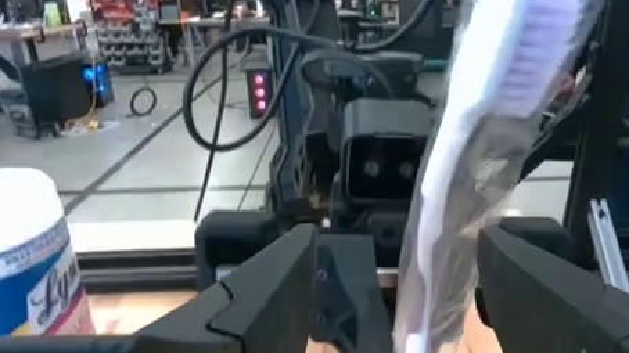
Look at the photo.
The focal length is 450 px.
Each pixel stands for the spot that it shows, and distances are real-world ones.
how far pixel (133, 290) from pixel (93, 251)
0.099 m

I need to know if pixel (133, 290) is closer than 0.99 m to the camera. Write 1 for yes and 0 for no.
1

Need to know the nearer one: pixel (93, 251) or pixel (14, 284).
pixel (14, 284)

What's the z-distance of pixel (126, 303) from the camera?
0.666 m

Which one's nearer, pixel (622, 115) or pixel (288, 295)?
pixel (288, 295)

